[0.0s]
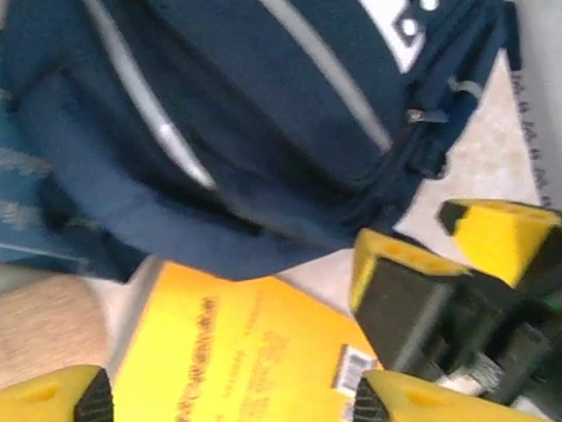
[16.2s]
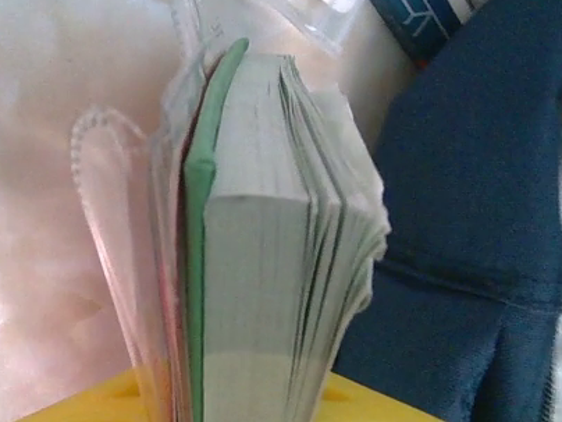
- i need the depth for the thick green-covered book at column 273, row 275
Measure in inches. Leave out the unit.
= 2.0
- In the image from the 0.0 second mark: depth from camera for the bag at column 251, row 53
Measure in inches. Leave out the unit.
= 12.3
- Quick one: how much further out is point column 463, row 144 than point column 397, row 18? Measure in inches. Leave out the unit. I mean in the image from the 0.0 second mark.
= 4.0
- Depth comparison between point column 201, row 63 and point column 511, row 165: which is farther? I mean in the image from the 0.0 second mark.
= point column 511, row 165
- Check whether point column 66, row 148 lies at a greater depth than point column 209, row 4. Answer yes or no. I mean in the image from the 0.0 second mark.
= no
